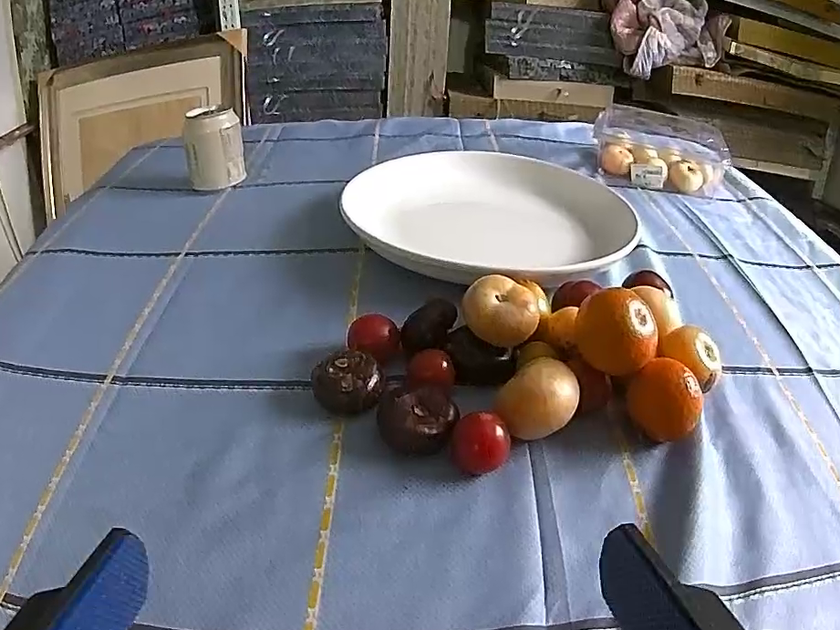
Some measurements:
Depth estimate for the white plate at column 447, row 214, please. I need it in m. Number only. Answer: 0.506
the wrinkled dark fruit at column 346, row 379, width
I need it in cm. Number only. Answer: 4.0
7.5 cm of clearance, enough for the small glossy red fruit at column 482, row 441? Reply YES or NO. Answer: YES
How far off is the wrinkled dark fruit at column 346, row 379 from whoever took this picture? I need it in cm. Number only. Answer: 30.8
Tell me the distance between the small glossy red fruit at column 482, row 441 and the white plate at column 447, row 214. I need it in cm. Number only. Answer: 29.9
